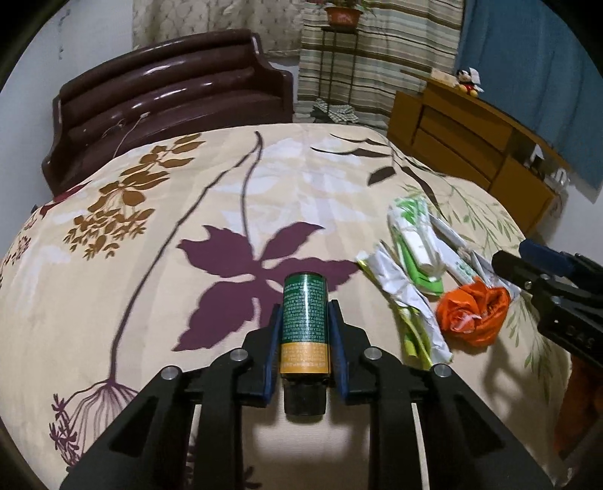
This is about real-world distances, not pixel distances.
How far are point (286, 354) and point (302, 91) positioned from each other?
2373mm

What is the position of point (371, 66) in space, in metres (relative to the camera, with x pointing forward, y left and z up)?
(1.469, -0.581, 1.641)

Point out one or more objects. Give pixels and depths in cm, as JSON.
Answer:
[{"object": "orange wad", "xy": [473, 315], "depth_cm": 10.4}, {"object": "green-and-orange bottle", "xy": [305, 324], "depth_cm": 10.0}, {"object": "floral bedspread", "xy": [264, 181], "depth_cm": 21.7}]

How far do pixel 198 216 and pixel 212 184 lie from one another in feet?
0.155

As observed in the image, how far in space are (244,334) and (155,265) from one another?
0.090 m

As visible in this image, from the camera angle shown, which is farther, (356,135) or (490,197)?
(356,135)

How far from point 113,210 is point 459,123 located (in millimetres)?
1565

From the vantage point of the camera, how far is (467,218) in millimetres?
206

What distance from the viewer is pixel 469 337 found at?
11.1 cm

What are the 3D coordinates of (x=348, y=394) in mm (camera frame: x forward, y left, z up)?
(63, -14, -45)

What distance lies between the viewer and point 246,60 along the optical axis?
1.456 metres

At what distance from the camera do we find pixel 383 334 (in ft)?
0.415

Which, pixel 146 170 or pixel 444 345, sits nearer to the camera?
pixel 444 345

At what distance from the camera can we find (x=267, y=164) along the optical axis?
25.0 cm

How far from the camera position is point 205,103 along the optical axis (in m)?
1.310

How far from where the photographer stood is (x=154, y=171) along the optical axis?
0.253 meters

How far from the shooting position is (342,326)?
9.6cm

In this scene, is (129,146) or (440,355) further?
(129,146)
